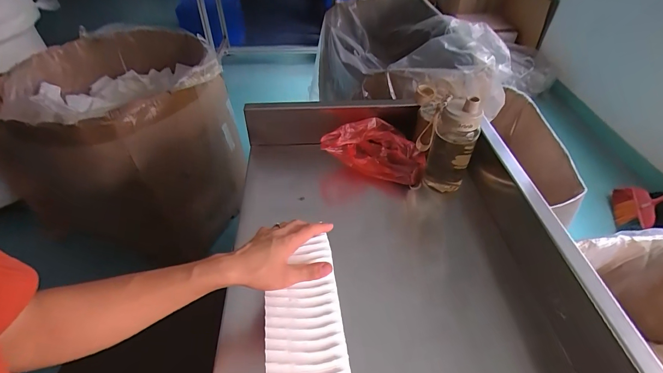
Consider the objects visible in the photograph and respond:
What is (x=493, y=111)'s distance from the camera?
94.4 centimetres

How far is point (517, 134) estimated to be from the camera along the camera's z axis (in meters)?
1.477

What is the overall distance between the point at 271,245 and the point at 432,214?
37.9 centimetres

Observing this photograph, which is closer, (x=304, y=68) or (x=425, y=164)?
(x=425, y=164)

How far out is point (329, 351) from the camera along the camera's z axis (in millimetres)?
392

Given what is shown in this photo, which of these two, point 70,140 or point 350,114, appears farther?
point 70,140

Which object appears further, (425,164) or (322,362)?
(425,164)

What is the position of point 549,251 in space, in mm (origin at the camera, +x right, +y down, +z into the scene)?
(349, 105, 537)

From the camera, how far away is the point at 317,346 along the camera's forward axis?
15.59 inches

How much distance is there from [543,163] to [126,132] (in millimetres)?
1413

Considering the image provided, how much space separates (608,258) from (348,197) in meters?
0.586

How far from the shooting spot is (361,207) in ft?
2.529

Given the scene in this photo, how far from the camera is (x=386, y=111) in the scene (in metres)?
0.789

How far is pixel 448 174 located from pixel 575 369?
0.396 m

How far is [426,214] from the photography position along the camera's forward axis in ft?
2.294

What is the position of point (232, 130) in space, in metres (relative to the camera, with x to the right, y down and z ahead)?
(-0.434, -0.243, 1.465)

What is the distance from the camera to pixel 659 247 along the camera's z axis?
0.747 meters

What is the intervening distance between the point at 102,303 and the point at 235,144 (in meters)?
1.223

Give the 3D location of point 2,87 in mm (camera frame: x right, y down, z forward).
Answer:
(-1166, -351, 1185)

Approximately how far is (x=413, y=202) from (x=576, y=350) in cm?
36.8

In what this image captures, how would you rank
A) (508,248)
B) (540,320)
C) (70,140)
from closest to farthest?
(540,320)
(508,248)
(70,140)

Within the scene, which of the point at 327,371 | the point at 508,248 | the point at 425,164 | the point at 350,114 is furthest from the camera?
the point at 350,114

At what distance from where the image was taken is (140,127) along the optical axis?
110.4 centimetres
